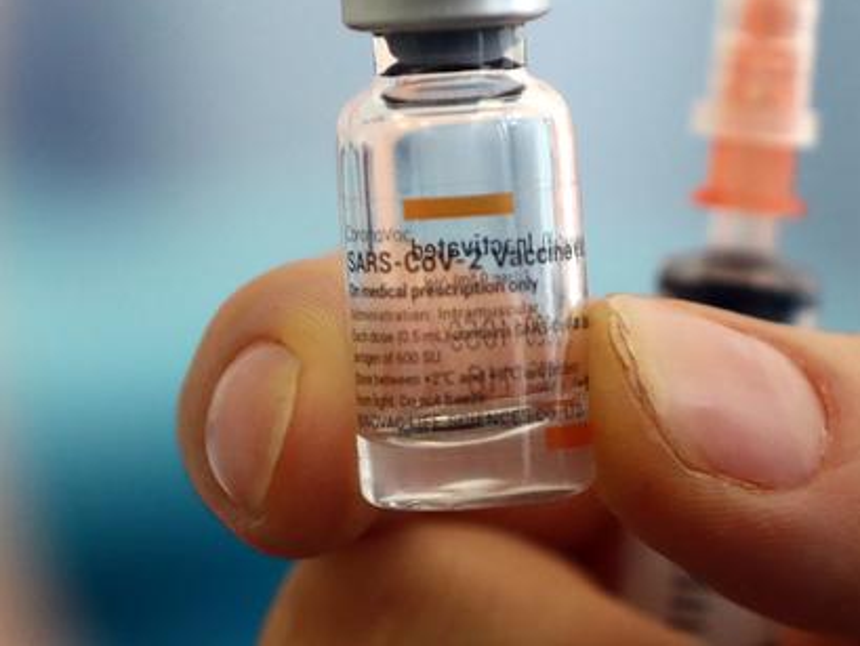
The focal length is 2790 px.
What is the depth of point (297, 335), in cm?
21.5
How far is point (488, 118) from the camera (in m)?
0.183
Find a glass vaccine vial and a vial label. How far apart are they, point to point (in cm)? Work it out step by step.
Glass vaccine vial: pixel (459, 230), depth ≈ 18.1 cm
Vial label: pixel (467, 320), depth ≈ 18.0 cm
Difference across the image ≈ 0.6 cm
Depth difference = 18.1 − 18.0 = 0.1 cm
Distance = √(difference across the image² + depth difference²) = √(0.6² + 0.1²) = 0.6 cm
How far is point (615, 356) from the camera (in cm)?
18.7
